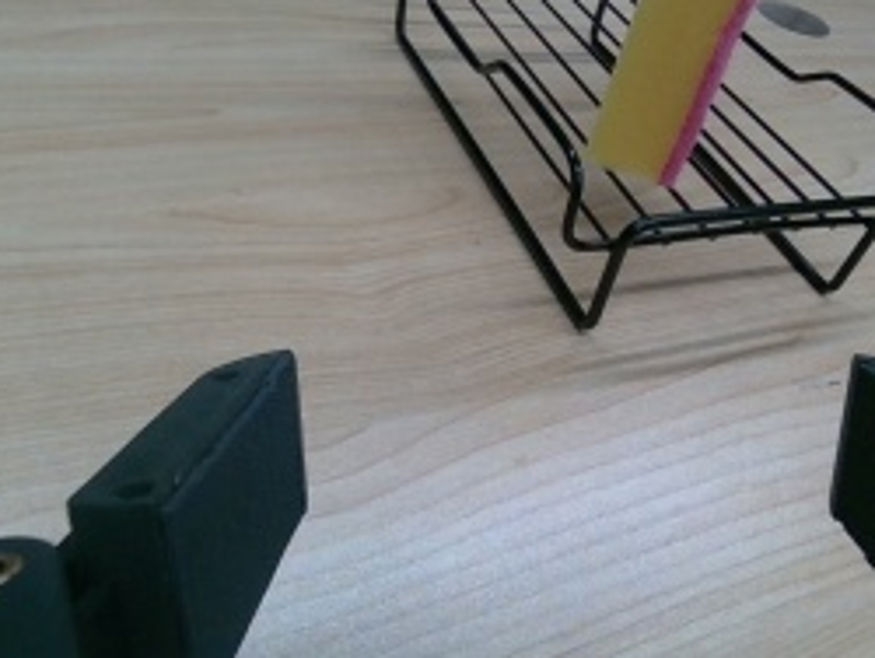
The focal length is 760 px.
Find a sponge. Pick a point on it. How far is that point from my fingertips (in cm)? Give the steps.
Where the fingertips would meet: at (562, 408), depth ≈ 11.4 cm
Sponge: at (670, 89), depth ≈ 21.9 cm
Forward = object depth - fingertip depth = 21.9 - 11.4 = 10.5 cm
Right of the fingertips ≈ 4.0 cm
Down from the fingertips ≈ -8.5 cm
Distance = sqrt(forward^2 + right^2 + down^2) = sqrt(10.5^2 + 4.0^2 + (-8.5)^2) = 14.1 cm
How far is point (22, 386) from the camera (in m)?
0.18
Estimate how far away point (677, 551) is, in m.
0.19
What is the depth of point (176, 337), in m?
0.20
